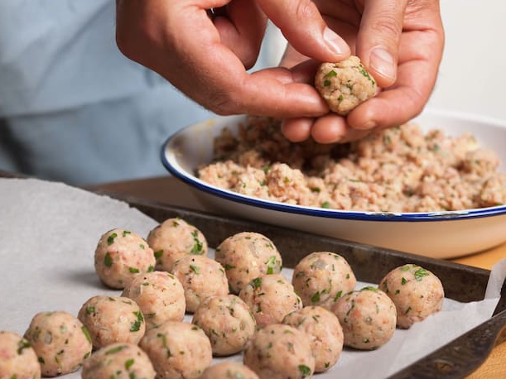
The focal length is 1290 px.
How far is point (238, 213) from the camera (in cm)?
77.6
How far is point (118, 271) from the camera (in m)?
0.719
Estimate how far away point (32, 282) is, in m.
0.742
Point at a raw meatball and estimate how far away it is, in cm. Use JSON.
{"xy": [320, 333], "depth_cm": 63.1}
